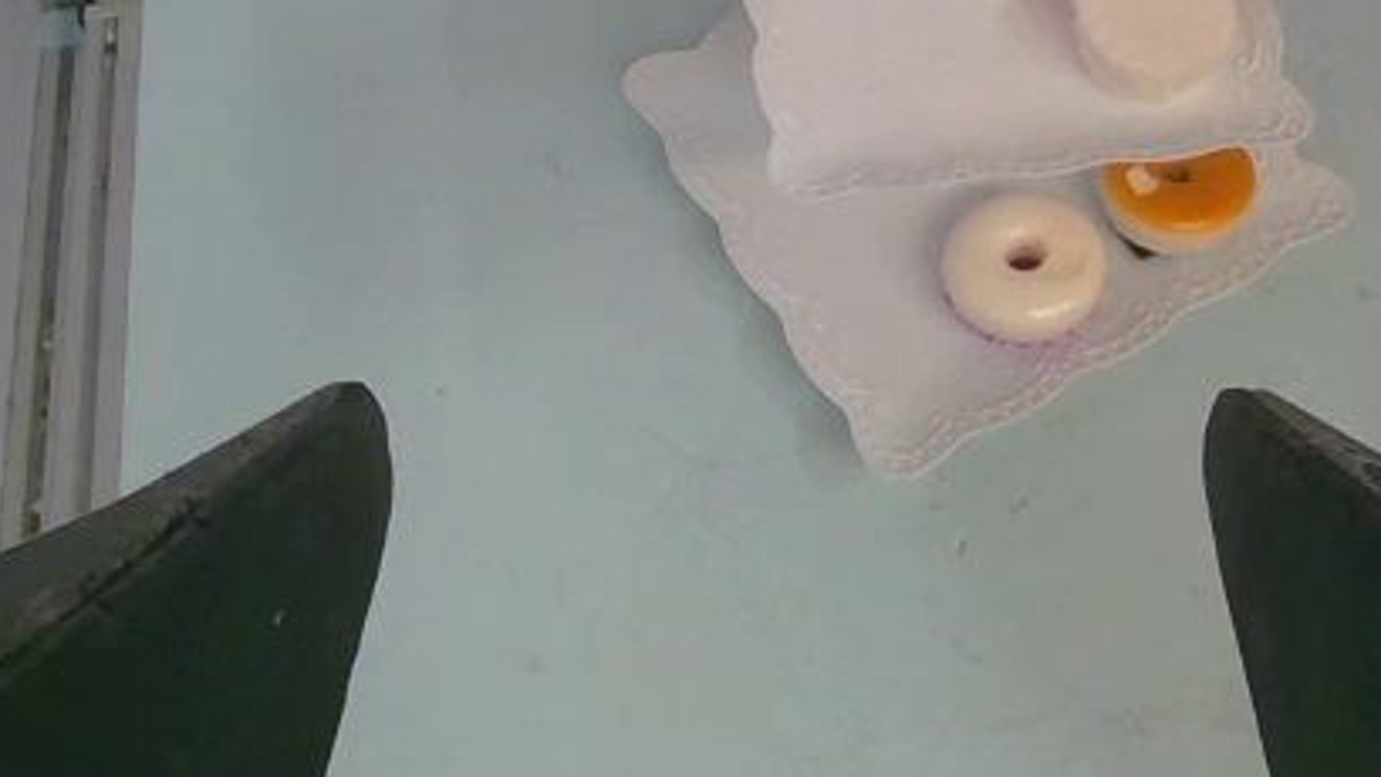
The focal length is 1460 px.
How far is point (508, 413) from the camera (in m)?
0.63
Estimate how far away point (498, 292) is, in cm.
65.7
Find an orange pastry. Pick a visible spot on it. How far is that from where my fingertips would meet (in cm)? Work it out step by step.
Where the fingertips would meet: pixel (779, 420), depth ≈ 14.9 cm
Orange pastry: pixel (1176, 201), depth ≈ 61.5 cm
Forward = object depth − fingertip depth = 61.5 − 14.9 = 46.6 cm
Right of the fingertips ≈ 16.0 cm
Down from the fingertips ≈ -3.7 cm
Distance = √(forward² + right² + down²) = √(46.6² + 16.0² + (-3.7)²) = 49.4 cm
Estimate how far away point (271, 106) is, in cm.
71.9
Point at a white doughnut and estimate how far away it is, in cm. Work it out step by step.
Position in the image: (1028, 258)
Opposite edges: (943, 268), (1105, 268)
Span in pixels = 1105 − 943 = 162 px
Real span ≈ 6.7 cm
Depth = focal length × real span / span in pixels = 1460 × 6.7 / 162 = 60.4 cm
